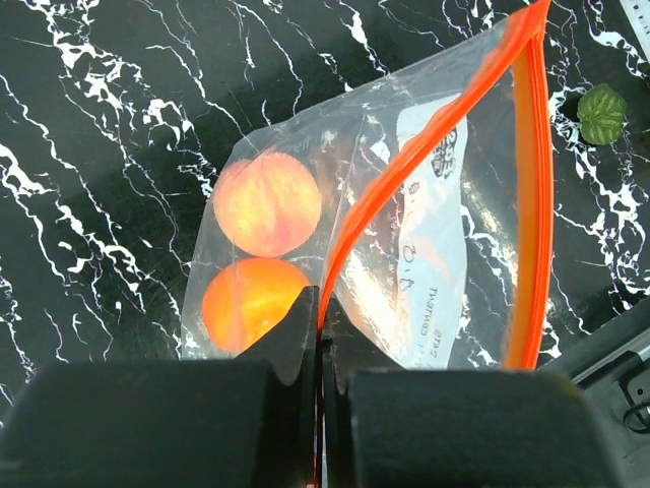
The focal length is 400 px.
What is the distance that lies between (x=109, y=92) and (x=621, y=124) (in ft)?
1.521

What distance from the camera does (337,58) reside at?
0.353 m

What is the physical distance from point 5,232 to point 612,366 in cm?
57.1

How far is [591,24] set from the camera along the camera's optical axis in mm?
370

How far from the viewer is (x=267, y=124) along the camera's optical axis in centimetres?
34.9

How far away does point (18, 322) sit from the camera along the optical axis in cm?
33.7

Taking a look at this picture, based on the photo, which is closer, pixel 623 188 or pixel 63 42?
pixel 63 42

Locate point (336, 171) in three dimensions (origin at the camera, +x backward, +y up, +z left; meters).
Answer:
(-0.243, 0.047, -0.006)

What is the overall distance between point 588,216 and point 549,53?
15.8 cm

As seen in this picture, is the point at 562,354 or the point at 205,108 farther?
the point at 562,354

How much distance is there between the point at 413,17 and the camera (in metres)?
0.357

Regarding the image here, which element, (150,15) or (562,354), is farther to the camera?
(562,354)

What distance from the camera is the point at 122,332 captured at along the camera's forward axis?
1.128 feet

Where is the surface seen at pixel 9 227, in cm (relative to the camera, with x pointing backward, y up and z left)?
(-33.4, 1.7, 27.1)

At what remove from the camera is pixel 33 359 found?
13.32 inches

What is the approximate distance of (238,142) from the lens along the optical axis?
348 millimetres

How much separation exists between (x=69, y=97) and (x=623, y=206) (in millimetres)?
516
